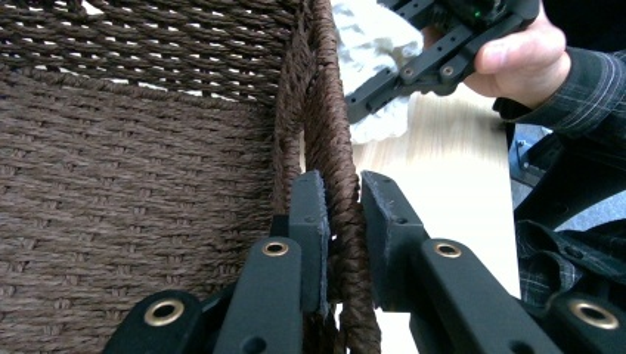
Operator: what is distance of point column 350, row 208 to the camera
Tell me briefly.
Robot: About 9.2 cm.
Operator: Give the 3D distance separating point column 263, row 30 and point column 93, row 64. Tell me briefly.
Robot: Roughly 12.6 cm in a straight line.
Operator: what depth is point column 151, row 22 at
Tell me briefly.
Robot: Around 20.3 cm.
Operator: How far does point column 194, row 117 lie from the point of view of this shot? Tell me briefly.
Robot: It's 23.8 cm away.
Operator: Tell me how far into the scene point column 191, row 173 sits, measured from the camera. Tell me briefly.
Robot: That's 21.9 cm.
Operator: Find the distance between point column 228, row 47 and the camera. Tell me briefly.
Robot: Close to 21.8 cm.
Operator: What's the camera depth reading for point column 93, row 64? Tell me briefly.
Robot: The camera is 22.6 cm from point column 93, row 64.
